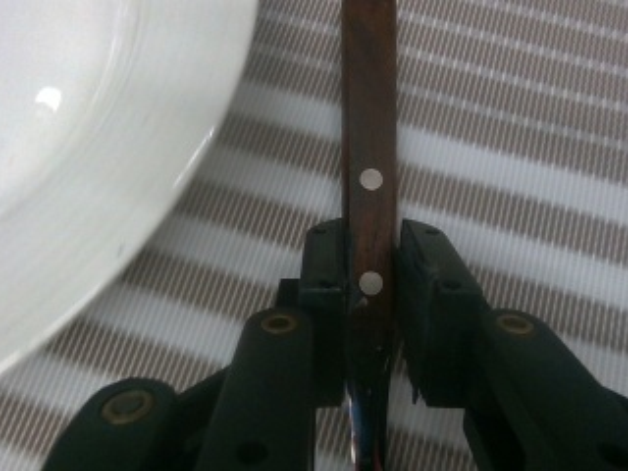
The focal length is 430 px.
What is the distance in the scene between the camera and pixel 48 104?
12.1 cm

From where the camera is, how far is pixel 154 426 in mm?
54

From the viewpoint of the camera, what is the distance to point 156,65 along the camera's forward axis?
0.10 m

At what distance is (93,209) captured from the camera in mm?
88

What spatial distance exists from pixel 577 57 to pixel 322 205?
90 millimetres

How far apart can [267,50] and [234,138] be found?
3.1 centimetres

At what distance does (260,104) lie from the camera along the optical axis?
0.13m

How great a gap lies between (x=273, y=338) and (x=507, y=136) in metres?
0.09

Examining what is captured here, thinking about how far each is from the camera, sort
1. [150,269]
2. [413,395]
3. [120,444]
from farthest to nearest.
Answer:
[150,269]
[413,395]
[120,444]

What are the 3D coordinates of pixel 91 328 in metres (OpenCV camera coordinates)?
(-0.058, 0.024, 0.112)

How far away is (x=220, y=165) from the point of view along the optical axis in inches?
4.81

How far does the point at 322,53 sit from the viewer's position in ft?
0.43

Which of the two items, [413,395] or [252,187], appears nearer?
[413,395]

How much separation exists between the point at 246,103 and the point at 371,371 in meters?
0.09

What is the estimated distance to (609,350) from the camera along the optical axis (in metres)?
0.10

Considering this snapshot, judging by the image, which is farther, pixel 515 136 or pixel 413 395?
pixel 515 136

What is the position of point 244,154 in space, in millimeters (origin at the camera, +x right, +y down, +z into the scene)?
(-20, -23, 123)

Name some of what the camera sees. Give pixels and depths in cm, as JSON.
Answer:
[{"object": "riveted brown wooden handle", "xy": [367, 118], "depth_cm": 9.4}]
